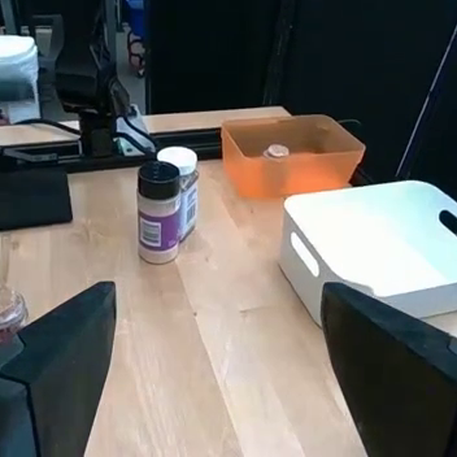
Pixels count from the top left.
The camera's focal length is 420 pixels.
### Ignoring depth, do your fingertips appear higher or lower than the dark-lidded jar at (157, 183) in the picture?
lower

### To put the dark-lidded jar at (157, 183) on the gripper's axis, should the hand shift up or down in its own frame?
down

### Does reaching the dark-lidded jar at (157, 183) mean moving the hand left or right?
left

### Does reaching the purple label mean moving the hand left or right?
left

